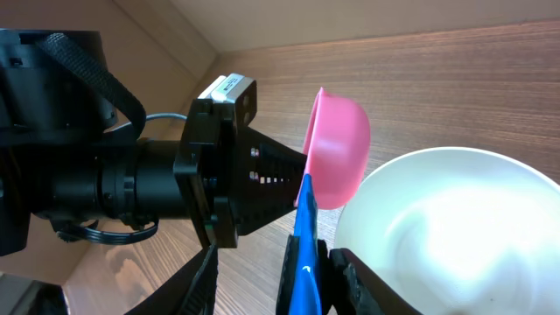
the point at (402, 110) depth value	0.40 m.
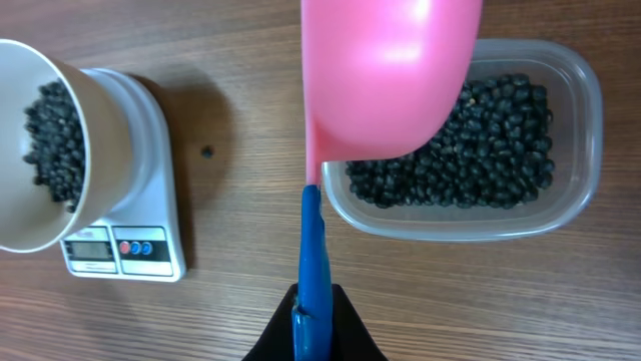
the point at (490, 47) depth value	0.19 m.
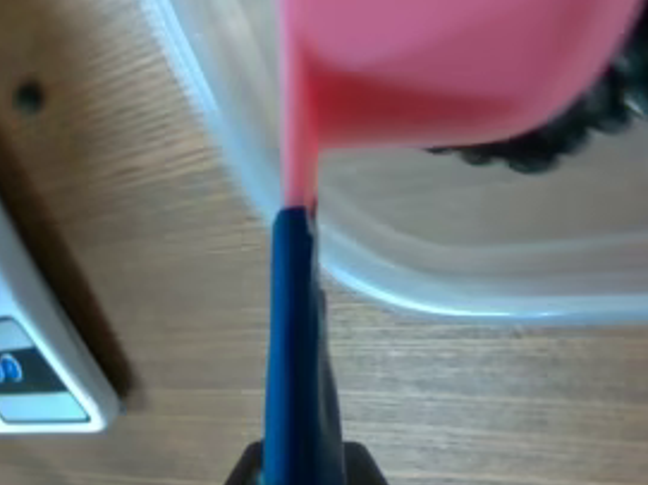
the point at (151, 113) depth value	0.24 m.
